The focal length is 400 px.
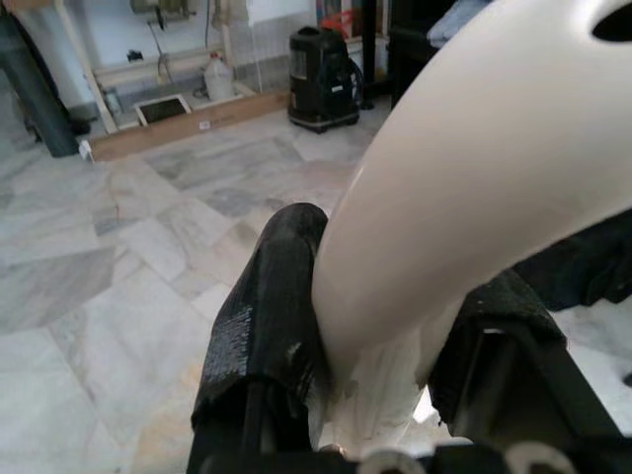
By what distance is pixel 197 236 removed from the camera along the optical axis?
1268 mm

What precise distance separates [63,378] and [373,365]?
1076 millimetres

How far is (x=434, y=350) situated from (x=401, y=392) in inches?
0.44

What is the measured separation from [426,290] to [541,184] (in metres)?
0.03

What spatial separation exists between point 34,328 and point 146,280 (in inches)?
11.38

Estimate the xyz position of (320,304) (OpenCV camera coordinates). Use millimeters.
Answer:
(1, 12, 67)

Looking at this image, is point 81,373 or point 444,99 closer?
point 444,99

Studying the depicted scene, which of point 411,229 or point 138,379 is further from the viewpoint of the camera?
point 138,379

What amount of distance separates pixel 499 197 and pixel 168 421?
36.35 inches

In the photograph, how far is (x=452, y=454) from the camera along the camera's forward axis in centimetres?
6.8

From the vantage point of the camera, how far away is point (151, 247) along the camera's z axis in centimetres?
124.1

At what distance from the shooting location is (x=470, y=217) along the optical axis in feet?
0.22

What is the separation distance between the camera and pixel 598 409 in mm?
77

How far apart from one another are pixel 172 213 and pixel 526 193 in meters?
1.41

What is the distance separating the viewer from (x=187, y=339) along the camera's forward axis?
3.180ft

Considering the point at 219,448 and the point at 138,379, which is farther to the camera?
the point at 138,379

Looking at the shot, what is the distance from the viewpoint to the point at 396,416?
83 millimetres

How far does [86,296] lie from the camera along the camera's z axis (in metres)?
1.10

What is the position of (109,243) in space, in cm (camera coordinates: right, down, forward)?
(-66.1, 3.8, 127.2)

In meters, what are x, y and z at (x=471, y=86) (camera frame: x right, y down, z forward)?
(0.024, -0.023, 0.063)

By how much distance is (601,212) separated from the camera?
2.62 inches
